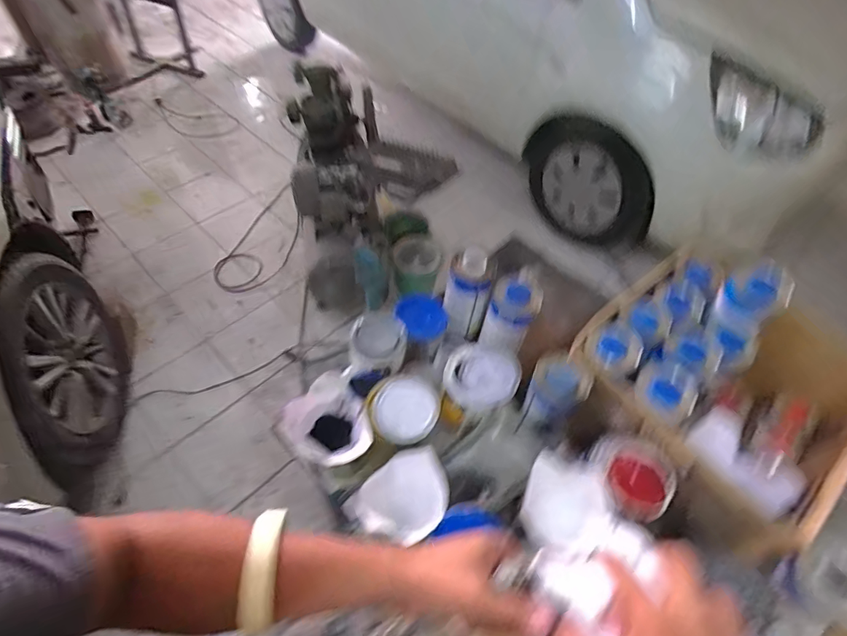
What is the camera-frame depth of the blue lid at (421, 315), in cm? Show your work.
Opposite edges: (395, 316), (448, 316)
Real size parallel to the image plane ~ 9.8 cm
Size in pixels = 448 - 395 = 53 px
Focal length ~ 450 px
Depth = focal length * real size / size in pixels = 450 * 9.8 / 53 = 83.2 cm
